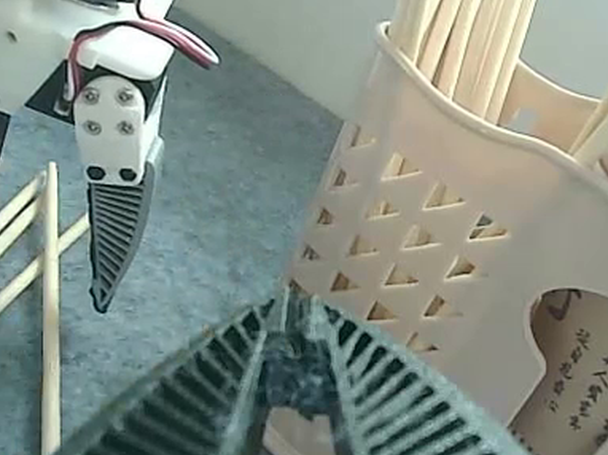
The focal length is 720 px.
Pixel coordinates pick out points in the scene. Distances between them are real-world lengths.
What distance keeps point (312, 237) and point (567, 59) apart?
277 mm

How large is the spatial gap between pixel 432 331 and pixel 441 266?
2.2cm

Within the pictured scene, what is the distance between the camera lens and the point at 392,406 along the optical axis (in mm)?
96

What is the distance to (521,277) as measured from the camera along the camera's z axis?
197mm

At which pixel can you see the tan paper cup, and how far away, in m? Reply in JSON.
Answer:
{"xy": [596, 377], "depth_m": 0.199}

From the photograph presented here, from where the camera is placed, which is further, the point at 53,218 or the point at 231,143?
the point at 231,143

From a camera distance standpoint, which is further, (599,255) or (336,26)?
(336,26)

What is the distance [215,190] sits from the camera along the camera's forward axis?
15.83 inches

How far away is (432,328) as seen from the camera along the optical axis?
0.221 metres

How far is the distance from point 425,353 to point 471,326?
0.065 feet

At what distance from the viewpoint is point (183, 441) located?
91 mm

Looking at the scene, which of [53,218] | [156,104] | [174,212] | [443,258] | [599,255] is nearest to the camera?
[599,255]

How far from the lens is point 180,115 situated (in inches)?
17.92

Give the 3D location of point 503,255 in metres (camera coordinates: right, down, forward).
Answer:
(0.056, 0.008, 0.198)

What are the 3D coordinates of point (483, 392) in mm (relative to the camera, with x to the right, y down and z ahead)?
(54, 49, 217)

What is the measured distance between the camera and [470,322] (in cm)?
21.2

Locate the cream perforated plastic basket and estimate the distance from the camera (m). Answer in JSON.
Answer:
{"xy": [441, 269], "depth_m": 0.212}

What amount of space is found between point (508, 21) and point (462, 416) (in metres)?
0.175

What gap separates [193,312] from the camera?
0.319 meters
